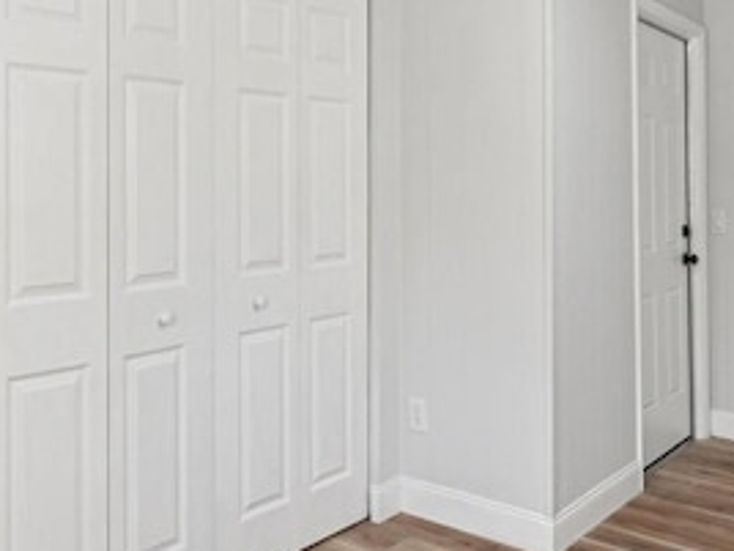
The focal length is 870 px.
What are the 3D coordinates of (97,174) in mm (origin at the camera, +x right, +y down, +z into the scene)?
(-748, -284, 2463)

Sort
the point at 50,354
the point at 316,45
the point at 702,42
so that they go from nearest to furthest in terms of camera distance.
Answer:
the point at 50,354, the point at 316,45, the point at 702,42

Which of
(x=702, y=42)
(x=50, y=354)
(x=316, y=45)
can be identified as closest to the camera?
(x=50, y=354)

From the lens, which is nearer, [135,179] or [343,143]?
[135,179]

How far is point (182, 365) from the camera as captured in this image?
2.75 m

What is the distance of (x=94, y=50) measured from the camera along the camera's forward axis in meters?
2.44

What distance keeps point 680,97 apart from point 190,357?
116 inches

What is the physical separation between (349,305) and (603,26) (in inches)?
60.1

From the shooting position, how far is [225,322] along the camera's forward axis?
9.50ft

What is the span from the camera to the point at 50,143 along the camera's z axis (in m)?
2.36

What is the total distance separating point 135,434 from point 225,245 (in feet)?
2.17

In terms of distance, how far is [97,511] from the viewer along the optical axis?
252 centimetres

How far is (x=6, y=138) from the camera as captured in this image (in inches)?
89.3

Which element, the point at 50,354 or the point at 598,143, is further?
the point at 598,143

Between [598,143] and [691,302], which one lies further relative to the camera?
[691,302]

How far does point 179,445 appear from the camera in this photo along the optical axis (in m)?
2.76

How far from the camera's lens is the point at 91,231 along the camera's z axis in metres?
2.46

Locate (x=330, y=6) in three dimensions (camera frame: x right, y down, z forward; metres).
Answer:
(-0.13, -0.99, 3.22)

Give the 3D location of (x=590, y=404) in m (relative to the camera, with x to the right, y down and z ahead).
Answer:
(0.89, 0.51, 3.44)

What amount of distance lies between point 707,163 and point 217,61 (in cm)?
290

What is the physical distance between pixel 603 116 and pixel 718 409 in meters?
2.00

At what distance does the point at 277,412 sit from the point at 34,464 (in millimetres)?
940

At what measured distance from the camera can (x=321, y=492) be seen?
10.9 ft
